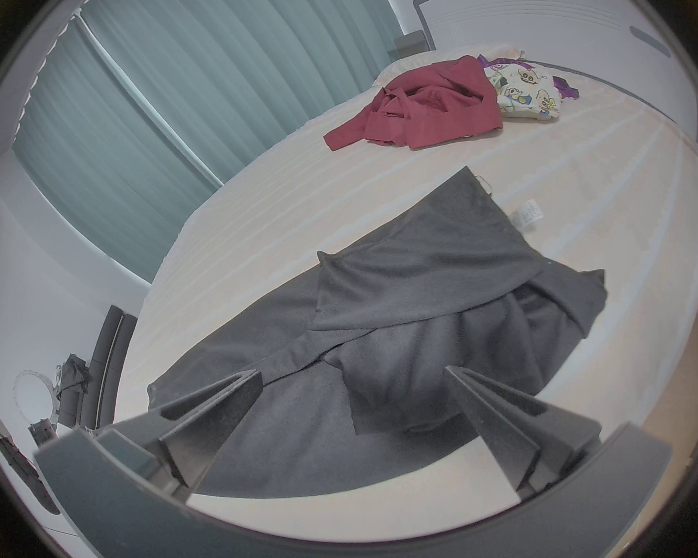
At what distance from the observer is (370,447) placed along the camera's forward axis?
10.8 cm

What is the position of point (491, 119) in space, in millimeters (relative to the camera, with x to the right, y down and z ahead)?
(210, -231, 199)

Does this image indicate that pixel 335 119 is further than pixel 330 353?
Yes

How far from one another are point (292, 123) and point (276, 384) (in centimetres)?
158.1

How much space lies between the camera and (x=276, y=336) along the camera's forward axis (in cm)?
19.8

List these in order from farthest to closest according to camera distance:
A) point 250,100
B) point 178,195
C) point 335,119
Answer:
1. point 178,195
2. point 250,100
3. point 335,119

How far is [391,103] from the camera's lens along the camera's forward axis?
28.9 centimetres

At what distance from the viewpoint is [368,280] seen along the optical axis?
0.171m

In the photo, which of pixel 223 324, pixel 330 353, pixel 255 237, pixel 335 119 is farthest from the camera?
pixel 335 119

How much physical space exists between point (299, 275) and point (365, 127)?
0.376 meters

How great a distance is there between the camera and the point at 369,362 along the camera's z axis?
13.4 centimetres

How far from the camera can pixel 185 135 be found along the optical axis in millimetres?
945

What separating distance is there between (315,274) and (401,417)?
0.162 metres

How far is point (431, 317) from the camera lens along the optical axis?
132mm

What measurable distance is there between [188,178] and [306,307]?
5.739 feet

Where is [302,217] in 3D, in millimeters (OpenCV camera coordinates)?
(-77, -102, 316)

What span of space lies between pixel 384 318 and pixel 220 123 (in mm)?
1662

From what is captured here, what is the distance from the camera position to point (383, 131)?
12.54 inches

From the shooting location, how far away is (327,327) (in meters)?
0.159

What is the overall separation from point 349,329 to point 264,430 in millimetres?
122

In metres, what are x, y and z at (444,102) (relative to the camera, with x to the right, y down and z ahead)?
(0.168, -0.306, 0.252)

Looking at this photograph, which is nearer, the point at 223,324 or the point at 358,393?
the point at 358,393

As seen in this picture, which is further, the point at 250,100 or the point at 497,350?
the point at 250,100
